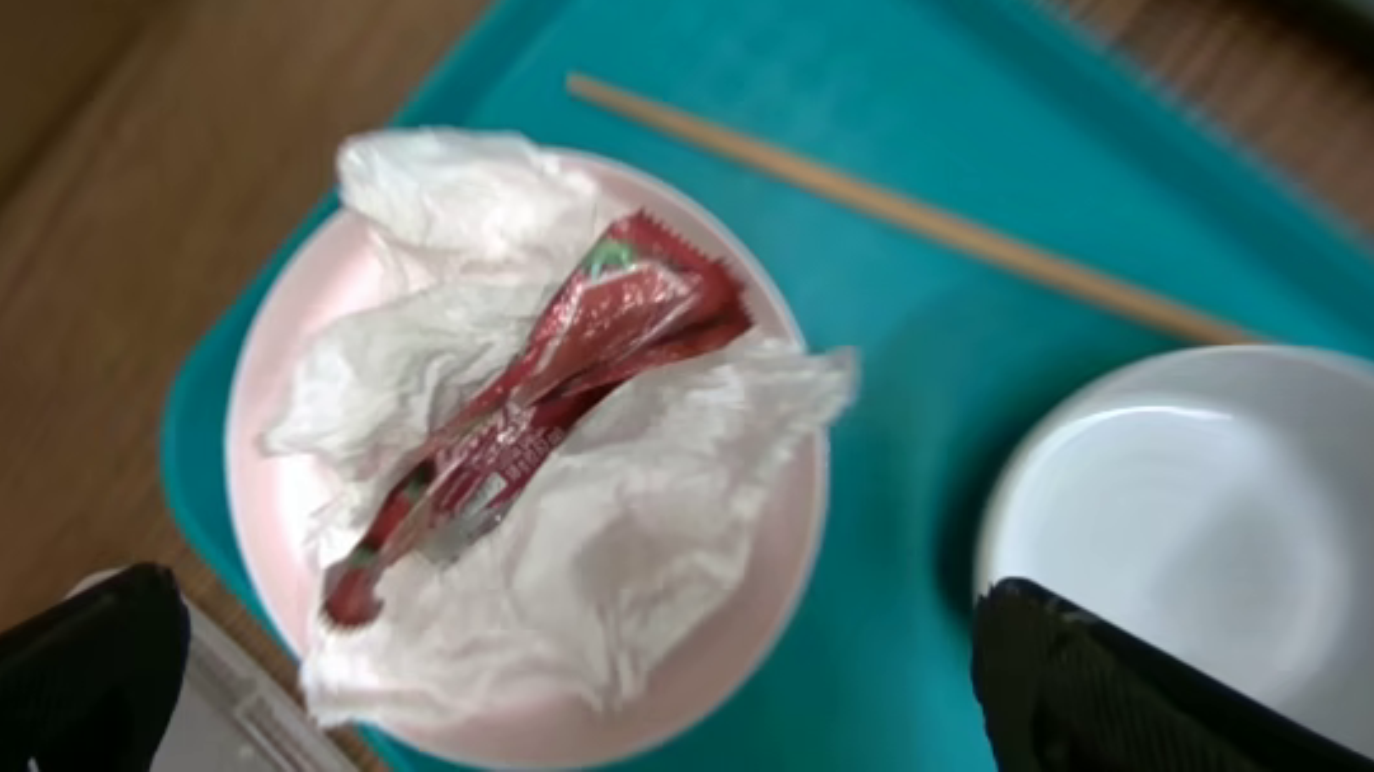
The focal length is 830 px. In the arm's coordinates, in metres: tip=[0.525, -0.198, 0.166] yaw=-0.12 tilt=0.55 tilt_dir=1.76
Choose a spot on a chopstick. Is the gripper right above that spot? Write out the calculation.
Chopstick: pixel (951, 229)
Where the gripper would land: (676, 465)
Error right in the image ≈ 0.082 m
Error up in the image ≈ 0.071 m
Image right, in the arm's axes = (cos(yaw), sin(yaw)) = (cos(-0.12), sin(-0.12)) = (0.993, -0.120)
Image up, in the arm's axes = (-sin(yaw), cos(yaw)) = (0.120, 0.993)
Move = error right × image right + error up × image up = 0.082 × (0.993, -0.120) + 0.071 × (0.120, 0.993) = (0.090, 0.061) m
New position = tip + move = (0.525, -0.198) + (0.090, 0.061) = (0.615, -0.137) m
Length of the move = √(0.090² + 0.061²) = 0.109 m
Lined up (within 0.02 m)? 0.109 ≥ 0.02, so no
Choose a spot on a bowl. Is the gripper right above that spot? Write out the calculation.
Bowl: pixel (557, 735)
Where the gripper would land: (676, 465)
Error right in the image ≈ -0.035 m
Error up in the image ≈ -0.083 m
Image right, in the arm's axes = (cos(yaw), sin(yaw)) = (cos(-0.12), sin(-0.12)) = (0.993, -0.120)
Image up, in the arm's axes = (-sin(yaw), cos(yaw)) = (0.120, 0.993)
Move = error right × image right + error up × image up = -0.035 × (0.993, -0.120) + (-0.083) × (0.120, 0.993) = (-0.045, -0.078) m
New position = tip + move = (0.525, -0.198) + (-0.045, -0.078) = (0.480, -0.276) m
Length of the move = √((-0.045)² + (-0.078)²) = 0.090 m
Lined up (within 0.02 m)? 0.090 ≥ 0.02, so no
